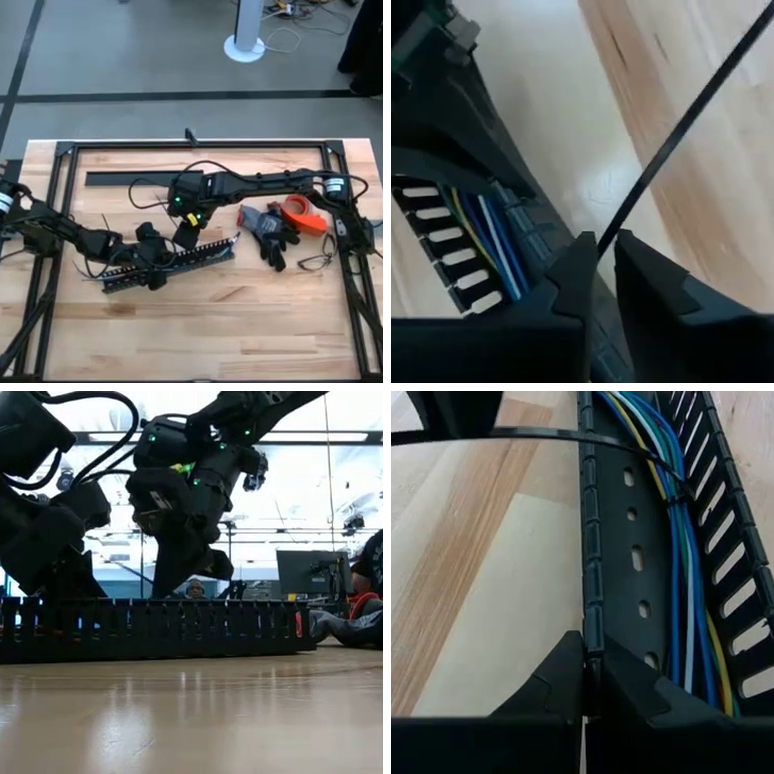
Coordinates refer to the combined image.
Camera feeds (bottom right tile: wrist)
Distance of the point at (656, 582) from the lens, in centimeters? Around 15.1 cm.
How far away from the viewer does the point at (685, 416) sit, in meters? Roughly 0.183 m from the viewpoint.
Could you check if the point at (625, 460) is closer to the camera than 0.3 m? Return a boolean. true
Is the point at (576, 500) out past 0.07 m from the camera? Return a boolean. true
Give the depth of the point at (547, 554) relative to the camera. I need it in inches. Estimated at 6.3 in.
